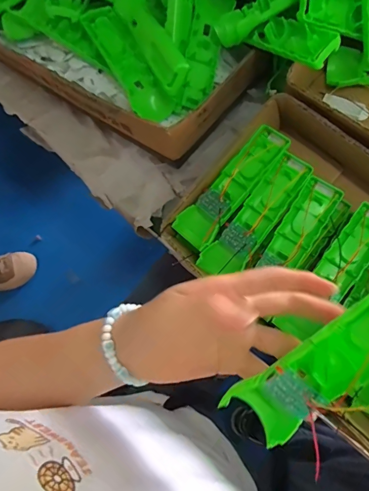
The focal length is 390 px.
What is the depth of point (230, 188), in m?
0.430
